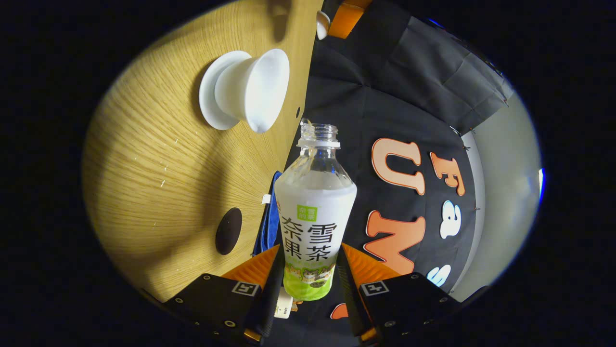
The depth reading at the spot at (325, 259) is 0.105 metres.
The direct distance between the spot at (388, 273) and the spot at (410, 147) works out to 0.710 metres.
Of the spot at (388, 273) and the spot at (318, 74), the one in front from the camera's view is the spot at (388, 273).
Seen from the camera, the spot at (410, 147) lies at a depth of 0.596 metres.
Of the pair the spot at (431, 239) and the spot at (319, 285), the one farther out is the spot at (431, 239).
